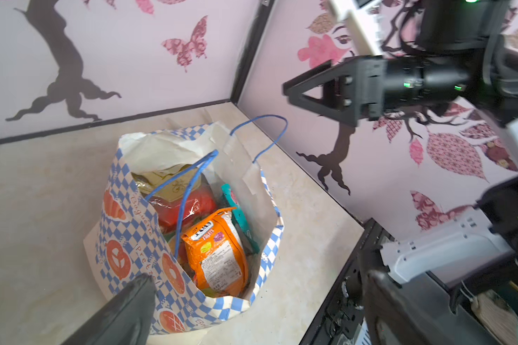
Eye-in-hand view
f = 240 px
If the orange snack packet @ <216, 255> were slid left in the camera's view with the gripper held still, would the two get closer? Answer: no
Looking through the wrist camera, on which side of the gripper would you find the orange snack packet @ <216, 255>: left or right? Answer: left
